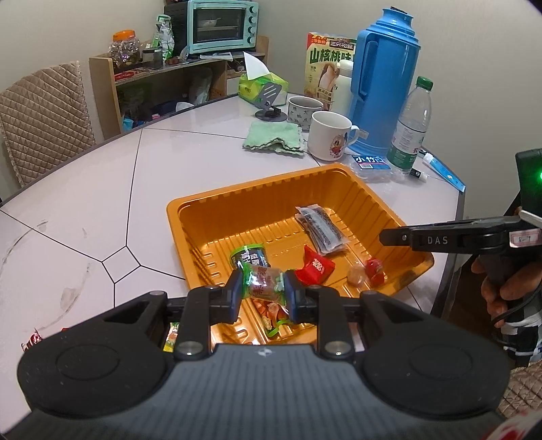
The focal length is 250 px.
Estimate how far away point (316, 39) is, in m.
0.563
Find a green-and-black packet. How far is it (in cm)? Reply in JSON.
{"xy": [249, 255], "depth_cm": 30.3}
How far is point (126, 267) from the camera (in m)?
0.297
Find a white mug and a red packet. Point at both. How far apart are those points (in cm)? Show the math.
White mug: pixel (330, 135), depth: about 45.9 cm
Red packet: pixel (314, 268), depth: about 28.4 cm
Difference across the image: about 22.6 cm
Depth difference = 45.9 - 28.4 = 17.5 cm
Straight-line distance = sqrt(difference across the image^2 + depth difference^2) = sqrt(22.6^2 + 17.5^2) = 28.6 cm
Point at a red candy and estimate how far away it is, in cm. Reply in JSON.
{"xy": [374, 270], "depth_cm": 30.2}
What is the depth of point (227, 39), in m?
1.117
